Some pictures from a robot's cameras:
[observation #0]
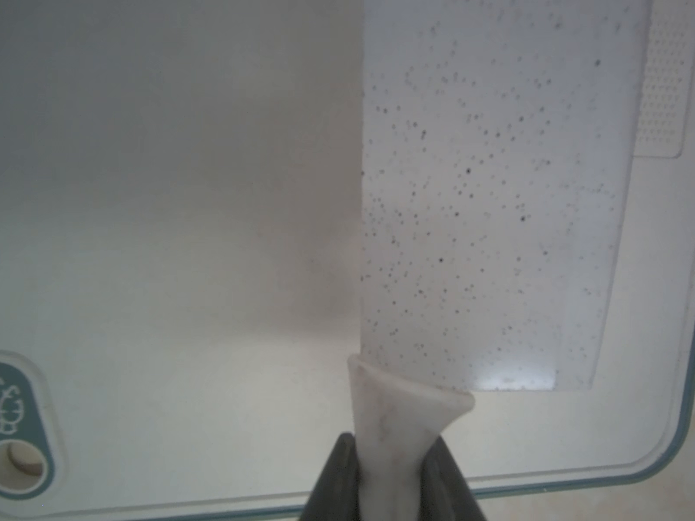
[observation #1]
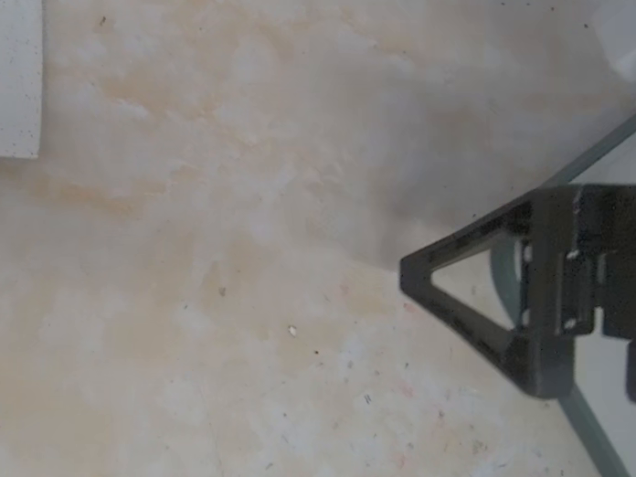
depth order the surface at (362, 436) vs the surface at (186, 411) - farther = surface at (362, 436)
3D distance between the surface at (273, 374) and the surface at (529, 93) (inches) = 8.4
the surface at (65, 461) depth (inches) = 8.8
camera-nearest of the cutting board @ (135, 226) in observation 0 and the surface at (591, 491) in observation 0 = cutting board @ (135, 226) in observation 0
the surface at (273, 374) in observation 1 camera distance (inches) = 10.9
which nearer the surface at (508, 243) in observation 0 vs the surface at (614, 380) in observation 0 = surface at (508, 243) in observation 0
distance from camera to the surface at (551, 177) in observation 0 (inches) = 2.9
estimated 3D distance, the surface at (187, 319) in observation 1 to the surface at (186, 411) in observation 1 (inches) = 1.4
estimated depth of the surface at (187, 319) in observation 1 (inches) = 10.2
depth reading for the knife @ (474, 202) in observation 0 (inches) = 3.0
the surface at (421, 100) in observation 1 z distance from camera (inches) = 13.8
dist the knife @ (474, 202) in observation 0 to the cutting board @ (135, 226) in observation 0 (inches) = 5.7
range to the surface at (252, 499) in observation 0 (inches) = 6.2
